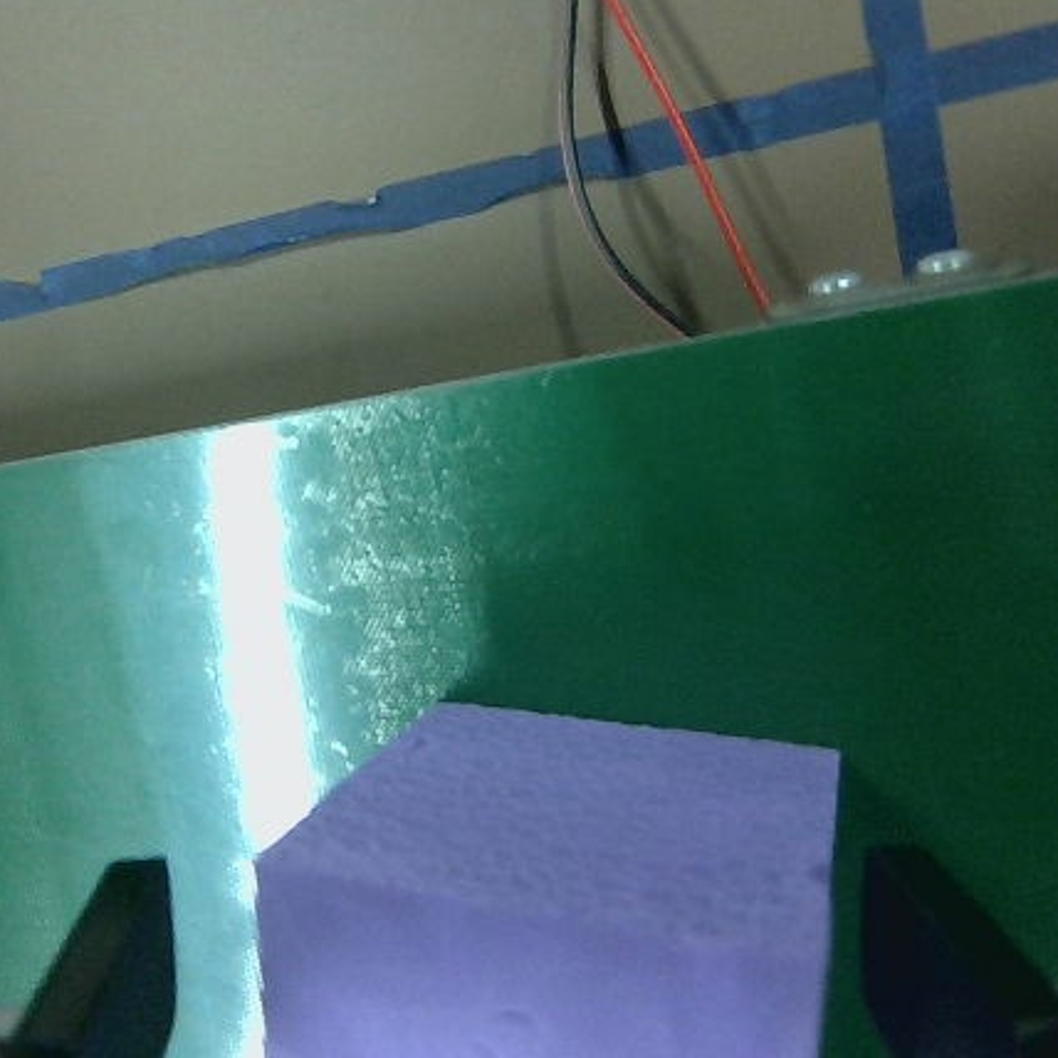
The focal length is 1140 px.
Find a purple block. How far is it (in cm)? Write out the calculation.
Pixel: (542, 886)
Opposite edges: (258, 881), (831, 881)
Size in the image = 831 - 258 = 573 px
Actual size ≈ 6.5 cm
Distance = focal length · actual size / size in the image = 1140 · 6.5 / 573 = 12.9 cm
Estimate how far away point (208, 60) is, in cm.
25.5
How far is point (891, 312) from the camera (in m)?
0.15
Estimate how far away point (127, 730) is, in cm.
20.2
